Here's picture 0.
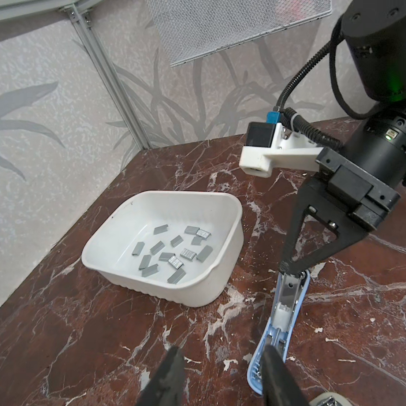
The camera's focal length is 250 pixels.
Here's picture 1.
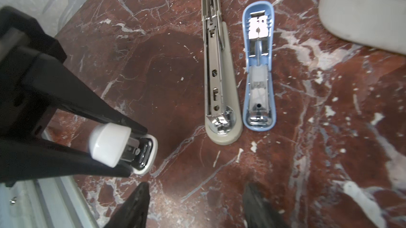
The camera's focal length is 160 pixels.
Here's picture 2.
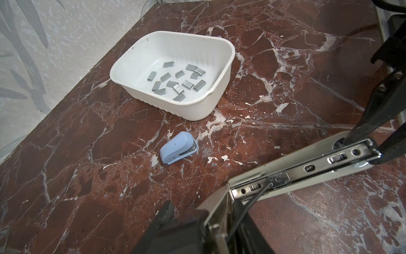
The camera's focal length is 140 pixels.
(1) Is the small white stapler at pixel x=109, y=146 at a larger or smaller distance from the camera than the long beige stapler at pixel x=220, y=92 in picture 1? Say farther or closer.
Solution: closer
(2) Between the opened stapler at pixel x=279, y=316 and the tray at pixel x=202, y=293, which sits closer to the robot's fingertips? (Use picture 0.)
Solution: opened stapler
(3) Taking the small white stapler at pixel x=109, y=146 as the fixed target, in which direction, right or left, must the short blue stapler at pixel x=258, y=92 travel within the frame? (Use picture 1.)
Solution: left
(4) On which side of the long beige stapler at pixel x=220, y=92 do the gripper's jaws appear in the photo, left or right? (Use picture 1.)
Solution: left
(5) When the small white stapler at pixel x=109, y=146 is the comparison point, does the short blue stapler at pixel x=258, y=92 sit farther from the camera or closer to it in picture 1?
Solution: farther
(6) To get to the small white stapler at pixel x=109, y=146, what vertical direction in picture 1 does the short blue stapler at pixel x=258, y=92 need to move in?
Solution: down
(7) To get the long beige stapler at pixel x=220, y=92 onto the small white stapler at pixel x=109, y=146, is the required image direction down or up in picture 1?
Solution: down
